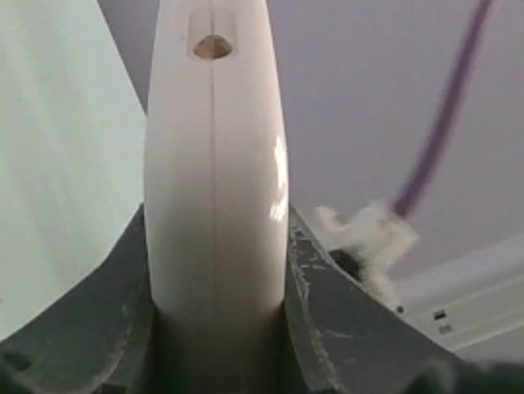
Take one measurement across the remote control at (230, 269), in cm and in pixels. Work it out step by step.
Real span ≈ 1.7 cm
Edge pixels: (149, 269), (285, 269)
Apparent span = 285 − 149 = 136 px
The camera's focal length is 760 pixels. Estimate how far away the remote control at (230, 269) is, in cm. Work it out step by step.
Depth = focal length × real span / apparent span = 760 × 1.7 / 136 = 9.5 cm
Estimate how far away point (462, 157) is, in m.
0.82
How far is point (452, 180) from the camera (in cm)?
82.2
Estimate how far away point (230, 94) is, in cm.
9.9
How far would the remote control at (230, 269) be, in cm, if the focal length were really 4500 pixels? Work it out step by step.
Depth = focal length × real span / apparent span = 4500 × 1.7 / 136 = 56.2 cm
